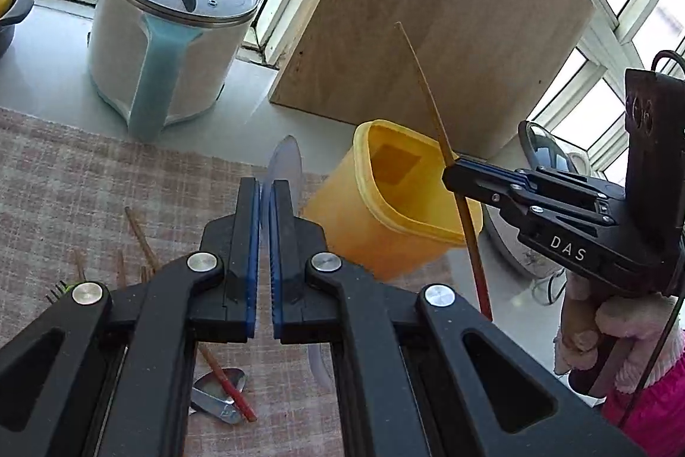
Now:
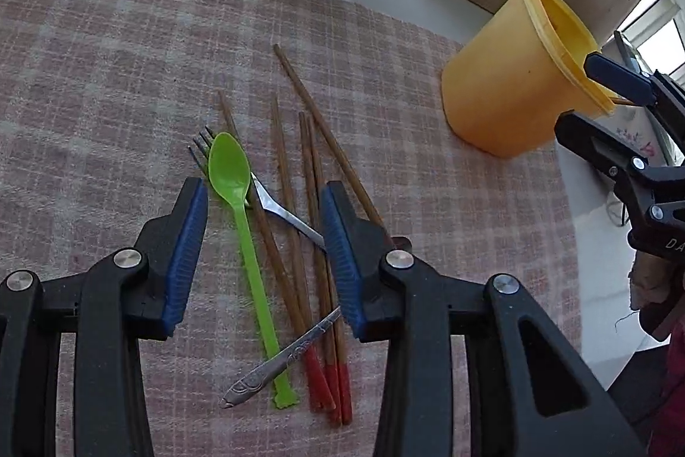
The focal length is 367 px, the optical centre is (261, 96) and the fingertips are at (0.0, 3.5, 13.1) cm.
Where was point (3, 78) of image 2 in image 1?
out of view
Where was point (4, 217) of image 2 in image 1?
out of view
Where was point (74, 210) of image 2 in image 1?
out of view
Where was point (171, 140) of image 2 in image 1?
[38, 287]
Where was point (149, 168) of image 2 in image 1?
[23, 306]
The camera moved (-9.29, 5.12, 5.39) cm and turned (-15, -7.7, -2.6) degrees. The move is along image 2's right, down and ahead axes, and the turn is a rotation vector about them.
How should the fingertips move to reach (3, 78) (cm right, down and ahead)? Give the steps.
Same point in image 1: out of view, so can't triangulate
Depth by eye: about 19.7 cm
Right of the camera: about -16.9 cm
Down from the camera: about -1.2 cm
From the fingertips = (right, down, depth) - fingertips = (-16.9, -1.2, 19.7) - (0.0, 3.5, 13.1) = (-16.9, -4.7, 6.6) cm
Between the fingers? no
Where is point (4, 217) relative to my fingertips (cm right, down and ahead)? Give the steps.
Same point in image 1: out of view, so can't triangulate
Depth by eye: about 16.0 cm
Right of the camera: about -14.4 cm
Down from the camera: about 6.8 cm
From the fingertips = (right, down, depth) - fingertips = (-14.4, 6.8, 16.0) - (0.0, 3.5, 13.1) = (-14.4, 3.3, 2.9) cm
Between the fingers? no
